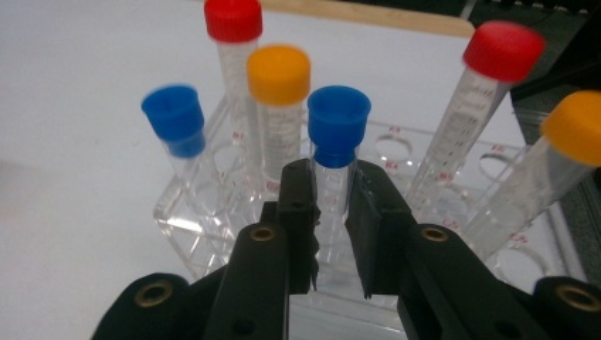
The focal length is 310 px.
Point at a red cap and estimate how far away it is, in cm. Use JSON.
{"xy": [506, 46], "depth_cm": 9.6}
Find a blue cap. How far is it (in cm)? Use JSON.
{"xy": [339, 104], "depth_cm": 7.3}
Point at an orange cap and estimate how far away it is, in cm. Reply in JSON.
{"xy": [570, 128], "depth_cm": 8.7}
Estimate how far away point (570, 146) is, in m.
0.088
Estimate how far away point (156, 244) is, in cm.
18.5
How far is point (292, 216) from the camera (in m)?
0.075
